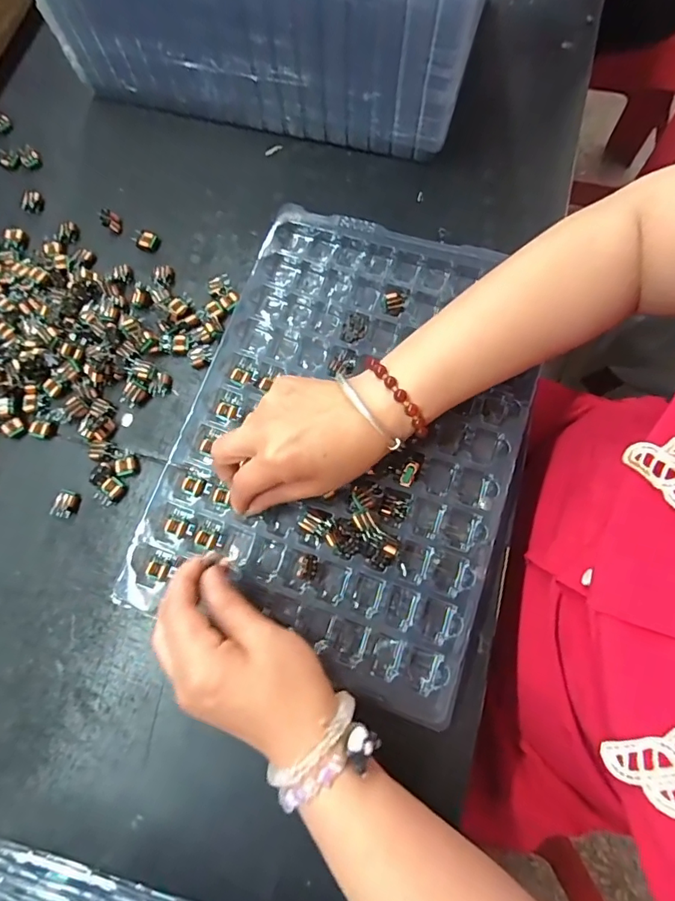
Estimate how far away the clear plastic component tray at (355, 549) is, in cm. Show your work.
Edge pixels: (497, 252), (328, 672)
Real span ≈ 33.8 cm
Span in the image = √((497 - 328)² + (672 - 252)²) = 453 px
Focal length ≈ 460 px
Distance from the camera = focal length × real span / span in the image = 460 × 33.8 / 453 = 34.3 cm
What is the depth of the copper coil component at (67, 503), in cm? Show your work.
Edge pixels: (69, 491), (60, 518)
Real span ≈ 2.2 cm
Span in the image = √((69 - 60)² + (518 - 491)²) = 28 px
Distance from the camera = focal length × real span / span in the image = 460 × 2.2 / 28 = 36.1 cm
